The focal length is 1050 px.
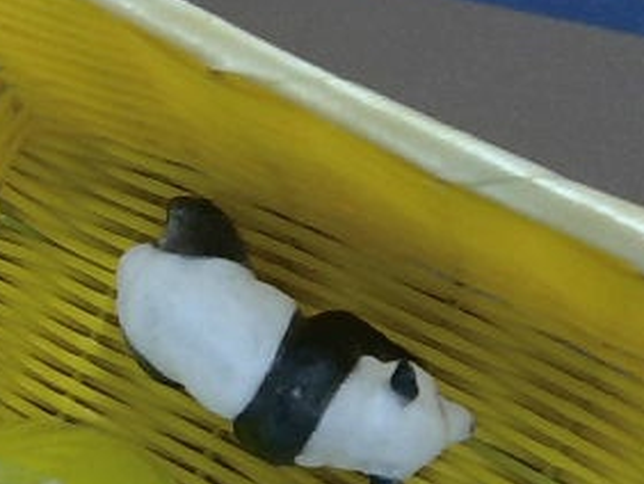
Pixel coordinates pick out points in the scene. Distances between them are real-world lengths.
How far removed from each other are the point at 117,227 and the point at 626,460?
134 millimetres

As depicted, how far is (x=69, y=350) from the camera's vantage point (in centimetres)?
26.2

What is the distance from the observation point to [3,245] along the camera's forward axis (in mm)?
263

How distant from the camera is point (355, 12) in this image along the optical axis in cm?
26.0

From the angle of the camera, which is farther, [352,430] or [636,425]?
[636,425]

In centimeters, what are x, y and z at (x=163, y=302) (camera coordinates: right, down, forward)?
(-3.3, 1.3, 21.6)

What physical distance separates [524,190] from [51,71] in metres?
0.114

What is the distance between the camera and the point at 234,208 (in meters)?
0.258

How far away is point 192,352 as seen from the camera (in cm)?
21.3

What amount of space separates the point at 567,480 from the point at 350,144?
102 mm

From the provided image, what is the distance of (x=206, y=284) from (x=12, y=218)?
74mm

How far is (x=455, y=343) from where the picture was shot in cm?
25.0

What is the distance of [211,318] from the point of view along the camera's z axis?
21.4cm

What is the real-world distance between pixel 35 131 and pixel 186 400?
7.8 cm

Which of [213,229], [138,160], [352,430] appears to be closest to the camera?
[352,430]

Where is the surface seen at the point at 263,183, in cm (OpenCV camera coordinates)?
(-1.4, -1.4, 24.8)

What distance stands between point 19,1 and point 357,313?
0.106 metres

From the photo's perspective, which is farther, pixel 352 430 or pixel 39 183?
pixel 39 183

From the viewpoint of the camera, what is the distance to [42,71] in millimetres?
240

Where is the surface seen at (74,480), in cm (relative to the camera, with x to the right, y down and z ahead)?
(-5.1, 4.9, 21.4)

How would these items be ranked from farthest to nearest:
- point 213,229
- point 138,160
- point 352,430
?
point 138,160, point 213,229, point 352,430

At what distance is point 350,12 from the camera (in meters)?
0.260
